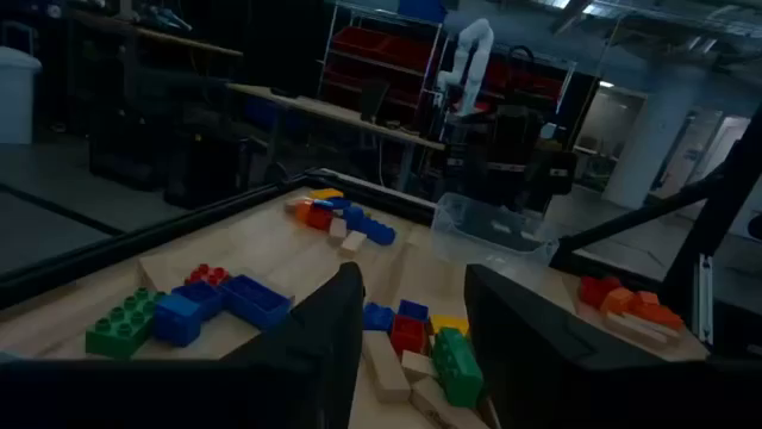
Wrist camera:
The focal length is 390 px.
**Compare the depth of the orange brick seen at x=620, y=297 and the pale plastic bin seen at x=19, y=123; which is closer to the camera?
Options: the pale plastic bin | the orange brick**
the orange brick

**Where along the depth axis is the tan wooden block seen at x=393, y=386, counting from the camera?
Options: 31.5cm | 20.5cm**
31.5cm

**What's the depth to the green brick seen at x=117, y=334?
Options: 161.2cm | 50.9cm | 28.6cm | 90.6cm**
28.6cm

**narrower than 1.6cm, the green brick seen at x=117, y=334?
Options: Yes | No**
No

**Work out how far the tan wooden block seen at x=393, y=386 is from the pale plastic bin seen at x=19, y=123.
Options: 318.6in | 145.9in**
145.9in

